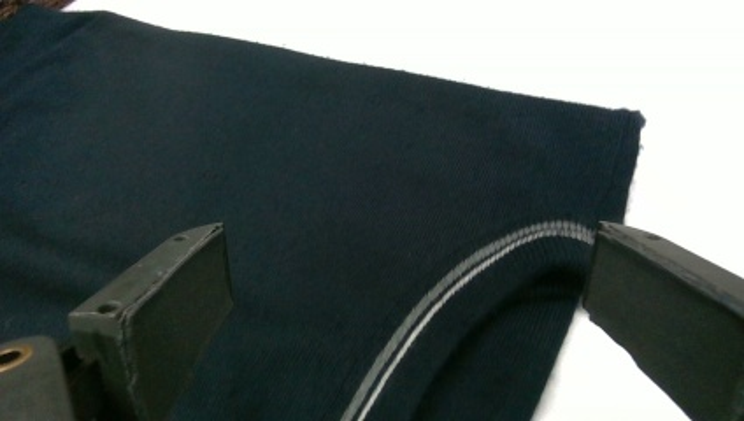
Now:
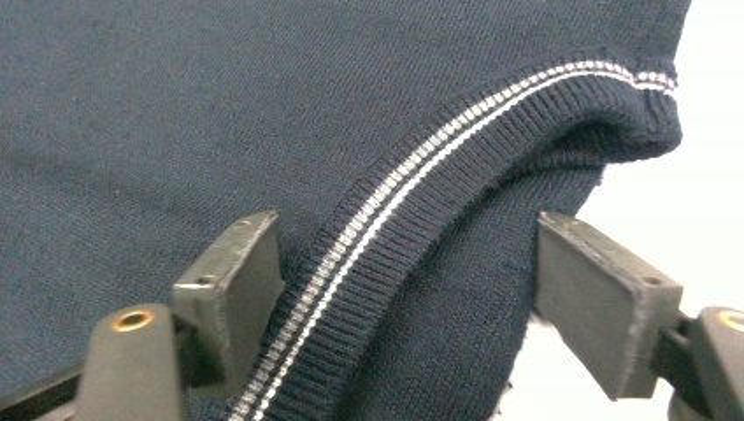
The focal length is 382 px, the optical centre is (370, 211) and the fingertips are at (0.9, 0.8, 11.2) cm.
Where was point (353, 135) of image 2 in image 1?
[395, 269]
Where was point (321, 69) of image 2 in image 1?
[372, 216]
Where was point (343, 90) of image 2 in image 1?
[388, 233]
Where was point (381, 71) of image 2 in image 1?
[415, 218]
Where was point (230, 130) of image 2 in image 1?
[307, 261]
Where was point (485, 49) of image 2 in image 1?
[488, 206]
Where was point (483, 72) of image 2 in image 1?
[487, 223]
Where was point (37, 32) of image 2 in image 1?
[175, 182]
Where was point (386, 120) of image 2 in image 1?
[418, 258]
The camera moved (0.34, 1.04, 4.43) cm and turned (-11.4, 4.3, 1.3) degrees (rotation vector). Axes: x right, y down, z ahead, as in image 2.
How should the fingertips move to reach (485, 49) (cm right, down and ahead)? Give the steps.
Same point in image 1: (488, 206)
Lens distortion: small
Corrected for the turn = (488, 206) rotated by (11.4, -4.3, -1.3) degrees = (459, 127)
Shift in y = 127 - 49 = 78 px
Pixels from centre = 127 - 211 = -84 px
Depth = (focal length * move down - pixels from centre * move ahead) / shift = (382 * 1.04 - (-84) * 4.43) / 78 = (397.28 - (-372.12)) / 78 = 769.4 / 78 = 9.9 cm
Right of the camera = (x - centre x) * depth / focal length = (485 - 370) * 9.9 / 382 = 3.0 cm
Down from the camera = (y - centre y) * depth / focal length = (49 - 211) * 9.9 / 382 = -4.2 cm
Offset = (right, down, depth) - fingertips = (3.0, -4.2, 9.9) - (0.9, 0.8, 11.2) = (2.1, -5.0, -1.3) cm
Is that point where the fingertips would close? no
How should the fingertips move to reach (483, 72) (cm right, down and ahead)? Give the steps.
Same point in image 1: (487, 223)
Lens distortion: small
Corrected for the turn = (487, 223) rotated by (11.4, -4.3, -1.3) degrees = (457, 145)
Shift in y = 145 - 72 = 73 px
Pixels from centre = 145 - 211 = -66 px
Depth = (focal length * move down - pixels from centre * move ahead) / shift = (382 * 1.04 - (-66) * 4.43) / 73 = (397.28 - (-292.38)) / 73 = 689.66 / 73 = 9.4 cm
Right of the camera = (x - centre x) * depth / focal length = (483 - 370) * 9.4 / 382 = 2.8 cm
Down from the camera = (y - centre y) * depth / focal length = (72 - 211) * 9.4 / 382 = -3.4 cm
Offset = (right, down, depth) - fingertips = (2.8, -3.4, 9.4) - (0.9, 0.8, 11.2) = (1.9, -4.2, -1.8) cm
Is that point where the fingertips would close? no
